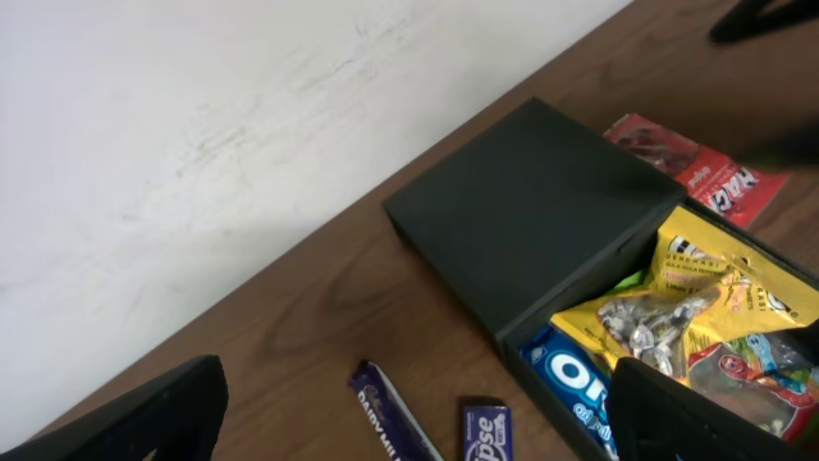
If the red packet at pixel (x=735, y=190) were moved to the opposite side of the gripper, would it then be to the left of the gripper from the camera's view?
Options: no | yes
=> yes
To slide the red packet at pixel (x=735, y=190) toward the centre of the photo, which side of it should you push on, left or right?
Options: left | right
=> right
